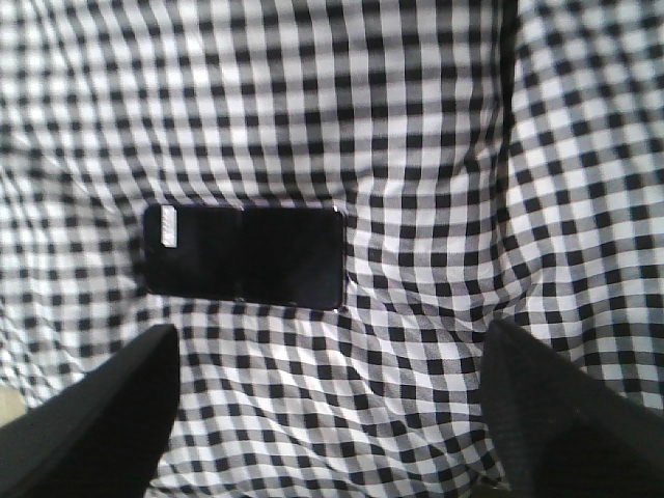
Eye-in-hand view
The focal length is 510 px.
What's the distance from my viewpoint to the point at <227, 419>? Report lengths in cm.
The camera is 38.6 cm from the point at <227, 419>.
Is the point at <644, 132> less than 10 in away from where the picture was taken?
No.
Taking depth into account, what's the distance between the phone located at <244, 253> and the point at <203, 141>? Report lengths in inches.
I get 3.4 in.
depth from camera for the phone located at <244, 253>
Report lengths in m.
It's about 0.387 m away.
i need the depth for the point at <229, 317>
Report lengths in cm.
38.8 cm, roughly.
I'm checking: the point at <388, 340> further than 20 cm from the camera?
Yes.
